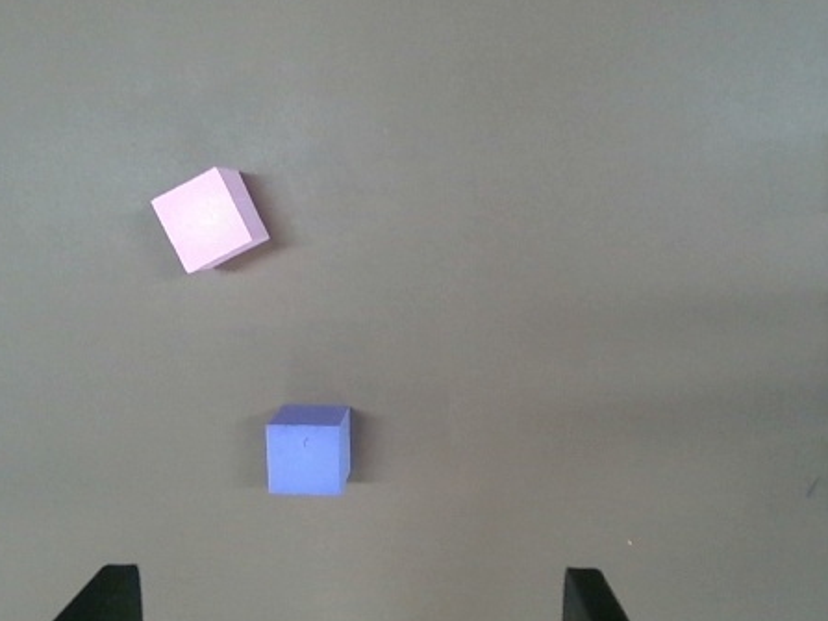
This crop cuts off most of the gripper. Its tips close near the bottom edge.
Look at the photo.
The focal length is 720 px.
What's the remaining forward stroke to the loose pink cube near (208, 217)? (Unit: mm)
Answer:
Approximately 405mm
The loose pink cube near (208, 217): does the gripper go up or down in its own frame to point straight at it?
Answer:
Up
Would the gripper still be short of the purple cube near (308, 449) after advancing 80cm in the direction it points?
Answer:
No
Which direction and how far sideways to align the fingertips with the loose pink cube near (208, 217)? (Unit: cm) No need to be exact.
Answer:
Left 14cm
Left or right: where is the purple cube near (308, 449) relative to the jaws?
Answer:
Left
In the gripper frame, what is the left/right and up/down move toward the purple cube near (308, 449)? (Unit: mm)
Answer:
Left 62mm and down 64mm
